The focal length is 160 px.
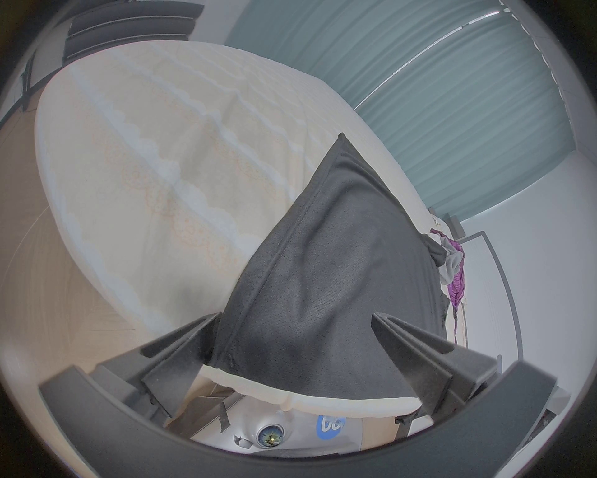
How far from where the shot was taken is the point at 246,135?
0.15 meters

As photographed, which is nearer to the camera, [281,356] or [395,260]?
[281,356]

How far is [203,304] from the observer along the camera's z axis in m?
0.08

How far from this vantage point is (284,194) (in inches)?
5.98

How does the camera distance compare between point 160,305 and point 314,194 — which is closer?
point 160,305

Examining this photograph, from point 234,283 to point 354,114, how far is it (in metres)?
1.19

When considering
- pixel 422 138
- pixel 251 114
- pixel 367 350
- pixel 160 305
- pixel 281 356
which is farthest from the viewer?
pixel 422 138

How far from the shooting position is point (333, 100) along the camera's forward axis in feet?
2.08

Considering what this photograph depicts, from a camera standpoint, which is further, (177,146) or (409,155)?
(409,155)

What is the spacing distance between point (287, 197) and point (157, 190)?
0.352ft

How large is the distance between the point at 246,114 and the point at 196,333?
8.81 inches

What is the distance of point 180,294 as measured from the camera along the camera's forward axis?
7.6 cm

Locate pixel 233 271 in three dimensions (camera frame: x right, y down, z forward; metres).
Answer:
(-0.041, 0.021, 0.099)

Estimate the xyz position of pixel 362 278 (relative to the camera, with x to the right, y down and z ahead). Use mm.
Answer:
(72, 43, 169)

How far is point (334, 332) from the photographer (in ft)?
0.39

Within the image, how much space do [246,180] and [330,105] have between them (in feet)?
2.05

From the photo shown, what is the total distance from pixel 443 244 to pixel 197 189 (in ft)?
2.97

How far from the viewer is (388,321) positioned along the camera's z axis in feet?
0.26

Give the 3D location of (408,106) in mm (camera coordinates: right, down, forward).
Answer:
(960, -1154, 981)

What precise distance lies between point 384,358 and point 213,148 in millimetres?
274

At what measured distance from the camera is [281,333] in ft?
0.32

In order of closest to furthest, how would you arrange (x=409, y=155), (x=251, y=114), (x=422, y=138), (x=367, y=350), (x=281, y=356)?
(x=281, y=356), (x=367, y=350), (x=251, y=114), (x=422, y=138), (x=409, y=155)

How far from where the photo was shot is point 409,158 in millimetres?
1281
